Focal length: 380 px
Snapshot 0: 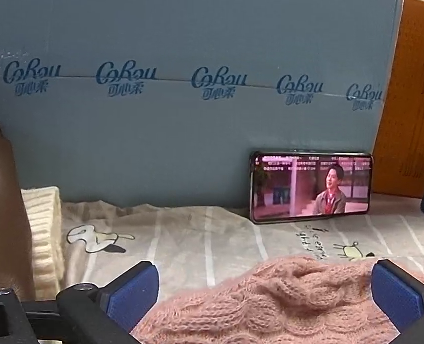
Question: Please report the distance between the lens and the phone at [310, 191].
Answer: about 39.7 centimeters

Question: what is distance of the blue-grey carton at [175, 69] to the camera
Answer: about 32.9 centimeters

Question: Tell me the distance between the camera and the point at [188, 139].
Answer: about 35.7 centimeters

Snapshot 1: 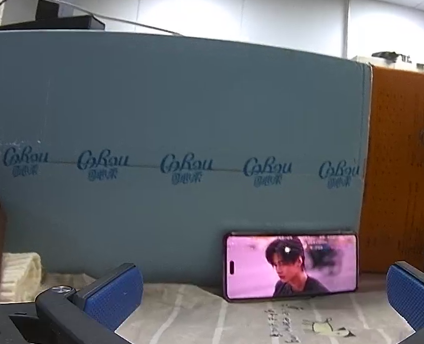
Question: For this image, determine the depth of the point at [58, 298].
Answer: about 9.5 centimeters

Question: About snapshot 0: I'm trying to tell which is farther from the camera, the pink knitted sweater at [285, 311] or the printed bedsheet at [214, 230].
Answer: the printed bedsheet

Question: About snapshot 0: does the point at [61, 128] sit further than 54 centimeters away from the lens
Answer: no

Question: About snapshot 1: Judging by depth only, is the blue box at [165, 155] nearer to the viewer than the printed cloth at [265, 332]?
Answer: no

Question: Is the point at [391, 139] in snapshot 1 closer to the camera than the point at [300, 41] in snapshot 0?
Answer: no

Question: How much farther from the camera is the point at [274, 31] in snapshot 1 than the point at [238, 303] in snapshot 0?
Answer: 363.6 centimeters

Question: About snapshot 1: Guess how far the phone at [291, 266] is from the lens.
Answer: about 39.4 centimeters

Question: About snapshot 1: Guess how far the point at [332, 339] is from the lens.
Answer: about 27.2 centimeters

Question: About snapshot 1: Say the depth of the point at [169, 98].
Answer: about 37.8 centimeters

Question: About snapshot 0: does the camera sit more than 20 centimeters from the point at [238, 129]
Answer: yes

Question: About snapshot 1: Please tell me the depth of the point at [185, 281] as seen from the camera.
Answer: about 39.5 centimeters

